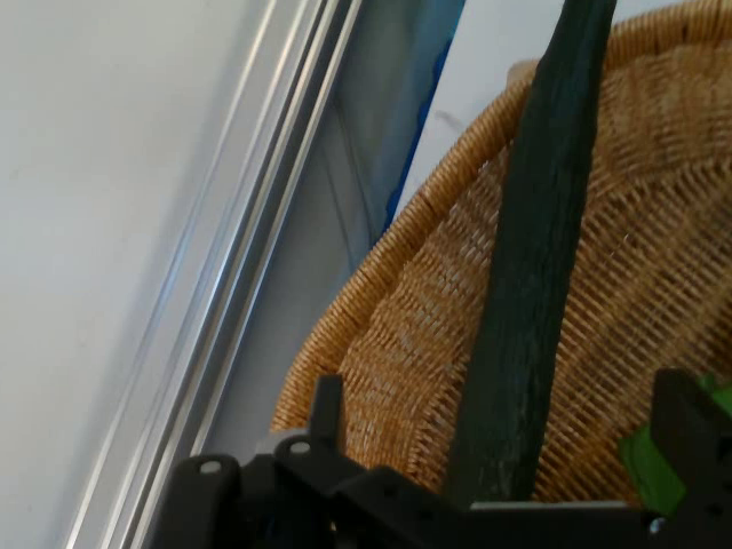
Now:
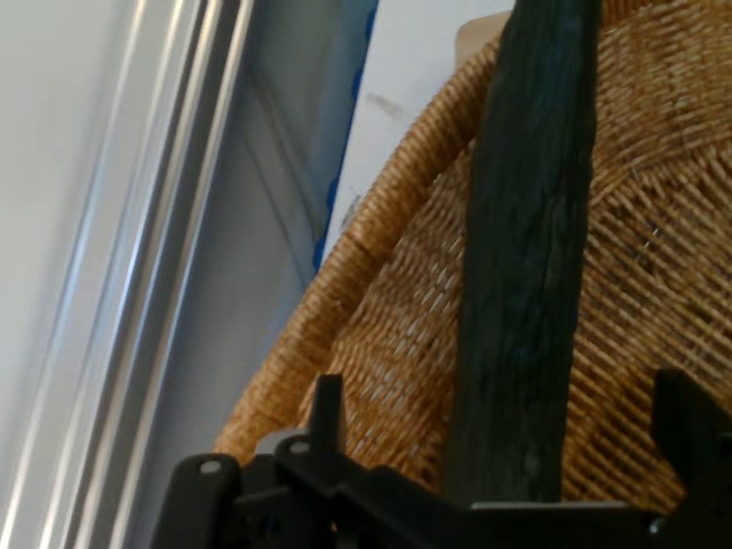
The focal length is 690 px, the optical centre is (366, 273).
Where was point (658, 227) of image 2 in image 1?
[643, 215]
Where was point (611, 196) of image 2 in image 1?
[611, 191]
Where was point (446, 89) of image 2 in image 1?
[499, 103]
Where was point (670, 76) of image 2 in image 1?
[659, 109]
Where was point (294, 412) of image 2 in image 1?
[369, 320]
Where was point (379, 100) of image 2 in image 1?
[444, 115]
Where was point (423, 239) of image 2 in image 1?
[471, 208]
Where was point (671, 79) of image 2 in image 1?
[660, 111]
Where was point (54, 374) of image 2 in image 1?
[168, 312]
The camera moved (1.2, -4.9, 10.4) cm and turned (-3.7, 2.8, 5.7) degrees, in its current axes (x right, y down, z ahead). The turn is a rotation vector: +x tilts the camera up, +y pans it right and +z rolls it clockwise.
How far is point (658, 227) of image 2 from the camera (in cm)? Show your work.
In image 1: (643, 215)
Lens distortion: small
With the camera's turn undone = (643, 215) rotated by (3.7, -2.8, -5.7) degrees = (598, 146)
Parallax in y = 146 − 227 = -81 px
Pixels from centre = 146 − 273 = -127 px
Depth = (focal length × move down − pixels from centre × move ahead) ÷ parallax = (690 × (-4.9) − (-127) × 10.4) ÷ (-81) = (-3381 − (-1320.8)) ÷ (-81) = -2060.2 ÷ (-81) = 25.4 cm
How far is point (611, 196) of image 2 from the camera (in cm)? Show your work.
In image 1: (611, 191)
Lens distortion: small
With the camera's turn undone = (611, 191) rotated by (3.7, -2.8, -5.7) degrees = (565, 125)
Parallax in y = 125 − 196 = -71 px
Pixels from centre = 125 − 273 = -148 px
Depth = (focal length × move down − pixels from centre × move ahead) ÷ parallax = (690 × (-4.9) − (-148) × 10.4) ÷ (-71) = (-3381 − (-1539.2)) ÷ (-71) = -1841.8 ÷ (-71) = 25.9 cm
